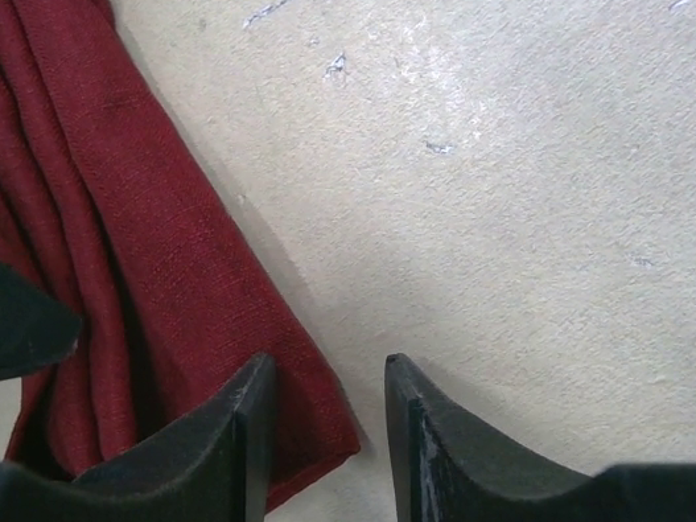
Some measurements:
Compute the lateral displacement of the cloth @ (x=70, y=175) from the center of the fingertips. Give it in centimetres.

It comes to 8.4 centimetres to the left.

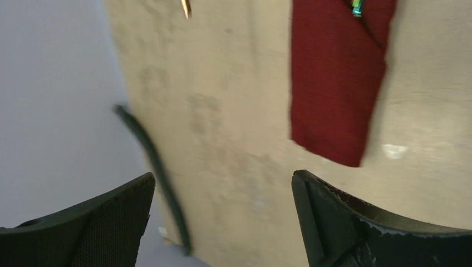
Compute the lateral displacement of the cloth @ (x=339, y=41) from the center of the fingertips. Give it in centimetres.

It comes to 9.3 centimetres to the right.

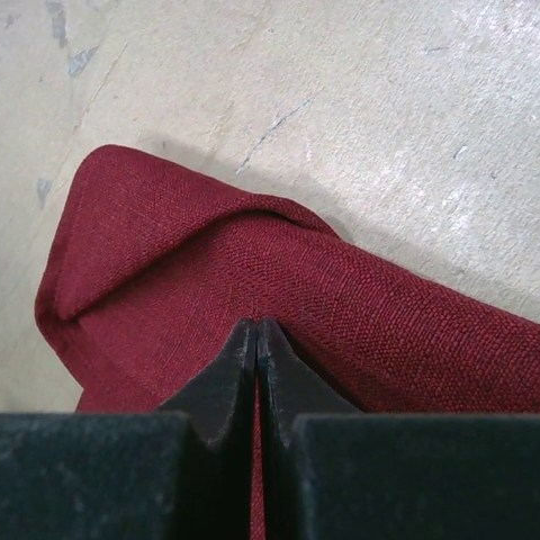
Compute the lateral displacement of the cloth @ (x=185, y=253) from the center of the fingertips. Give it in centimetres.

It comes to 2.4 centimetres to the left.

